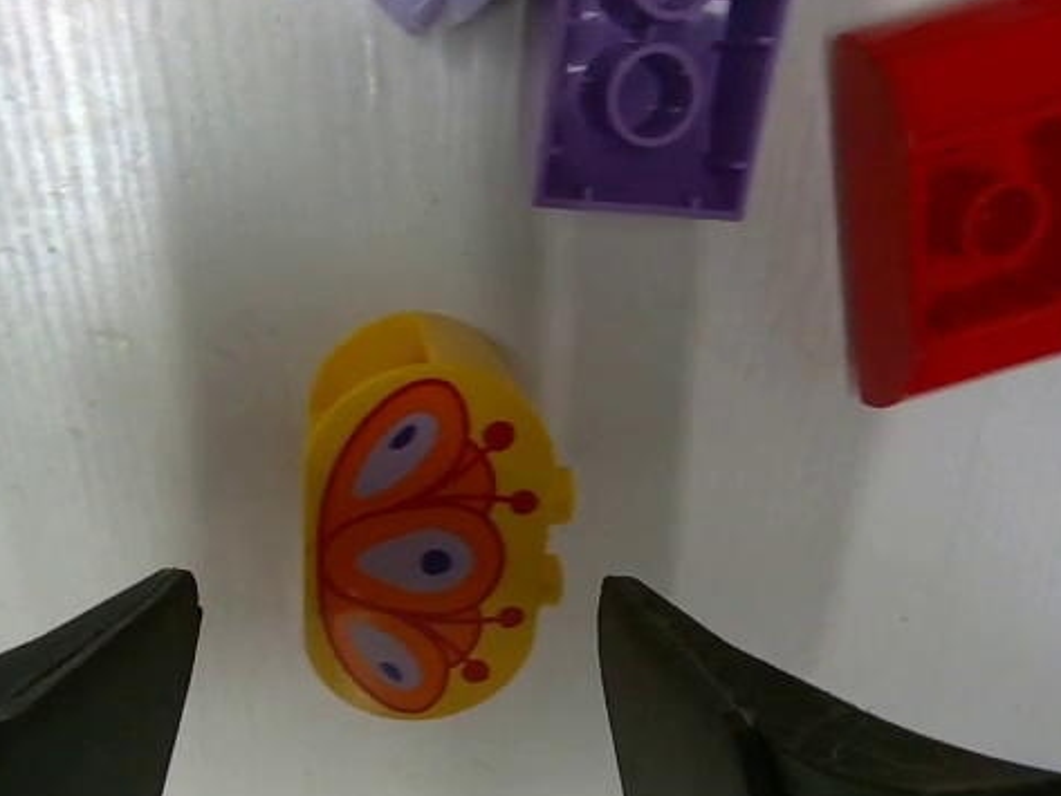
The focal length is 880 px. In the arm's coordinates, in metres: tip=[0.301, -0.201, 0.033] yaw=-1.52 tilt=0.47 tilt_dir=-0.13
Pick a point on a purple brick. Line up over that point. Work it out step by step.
Purple brick: pixel (662, 34)
Going straight down, the gripper lands at: (393, 596)
Gap right in the image ~ 0.038 m
Gap up in the image ~ 0.085 m
Image right, in the arm's axes = (cos(yaw), sin(yaw)) = (cos(-1.52), sin(-1.52)) = (0.051, -0.999)
Image up, in the arm's axes = (-sin(yaw), cos(yaw)) = (0.999, 0.051)
Move = gap right * image right + gap up * image up = 0.038 * (0.051, -0.999) + 0.085 * (0.999, 0.051) = (0.087, -0.034) m
New position = tip + move = (0.301, -0.201) + (0.087, -0.034) = (0.388, -0.235) m
Distance to move = sqrt(0.087**2 + (-0.034)**2) = 0.093 m
Lined up before the move (within 0.02 m)? 0.093 >= 0.02, so no
